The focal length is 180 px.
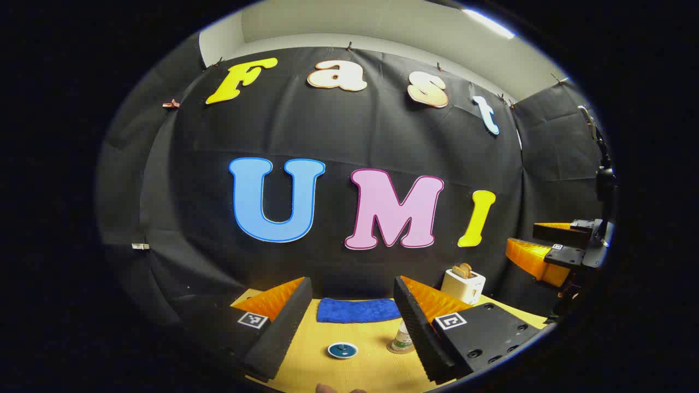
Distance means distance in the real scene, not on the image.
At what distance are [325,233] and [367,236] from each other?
0.145 m

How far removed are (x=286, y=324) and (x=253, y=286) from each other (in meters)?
0.750

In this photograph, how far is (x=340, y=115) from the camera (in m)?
0.563

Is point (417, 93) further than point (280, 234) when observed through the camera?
Yes

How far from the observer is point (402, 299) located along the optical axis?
4.20 inches

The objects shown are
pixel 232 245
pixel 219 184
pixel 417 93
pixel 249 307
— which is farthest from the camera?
pixel 417 93

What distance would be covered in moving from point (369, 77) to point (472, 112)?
546 mm

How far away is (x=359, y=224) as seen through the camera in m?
0.578

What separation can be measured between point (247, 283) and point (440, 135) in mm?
1095

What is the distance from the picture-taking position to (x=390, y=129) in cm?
58.5

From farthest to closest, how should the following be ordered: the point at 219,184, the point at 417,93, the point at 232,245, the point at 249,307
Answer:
the point at 417,93 > the point at 232,245 > the point at 219,184 > the point at 249,307

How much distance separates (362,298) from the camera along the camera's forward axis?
2.079 feet

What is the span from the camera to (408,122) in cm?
58.9

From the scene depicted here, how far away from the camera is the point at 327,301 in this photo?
2.003 ft

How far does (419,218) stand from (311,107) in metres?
0.614

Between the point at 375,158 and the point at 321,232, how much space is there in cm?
34.4

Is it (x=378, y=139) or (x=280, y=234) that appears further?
(x=378, y=139)

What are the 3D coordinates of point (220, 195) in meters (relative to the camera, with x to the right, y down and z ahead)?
(-0.454, -0.011, 0.486)

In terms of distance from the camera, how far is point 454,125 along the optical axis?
59.8 cm

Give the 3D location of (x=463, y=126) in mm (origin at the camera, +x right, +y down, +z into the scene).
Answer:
(522, -374, 600)

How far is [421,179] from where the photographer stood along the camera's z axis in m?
0.590

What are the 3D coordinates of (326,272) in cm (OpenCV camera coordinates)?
(-8.7, 31.3, 58.6)
